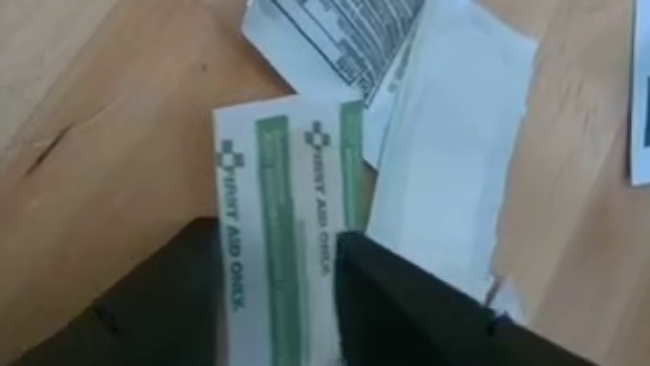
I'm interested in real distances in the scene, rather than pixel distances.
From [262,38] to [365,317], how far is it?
4.3cm

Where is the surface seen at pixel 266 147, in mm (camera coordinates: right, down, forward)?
(-9, -6, 104)

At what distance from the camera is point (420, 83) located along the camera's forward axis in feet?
0.407

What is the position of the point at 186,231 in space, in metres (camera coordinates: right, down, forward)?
(-0.023, 0.008, 0.106)

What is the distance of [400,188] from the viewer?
12.5 centimetres

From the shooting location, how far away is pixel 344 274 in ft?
0.331

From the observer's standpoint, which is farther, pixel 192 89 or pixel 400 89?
pixel 400 89

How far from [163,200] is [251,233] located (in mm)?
16

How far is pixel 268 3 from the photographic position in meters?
0.101

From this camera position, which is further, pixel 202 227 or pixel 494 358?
pixel 202 227

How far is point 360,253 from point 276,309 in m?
0.020

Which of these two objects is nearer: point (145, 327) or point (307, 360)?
point (145, 327)

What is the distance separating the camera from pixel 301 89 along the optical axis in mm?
106

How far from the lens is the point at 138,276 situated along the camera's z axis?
84 mm

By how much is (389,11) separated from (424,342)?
0.061 metres

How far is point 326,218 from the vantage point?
0.114m

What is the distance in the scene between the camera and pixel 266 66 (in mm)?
103
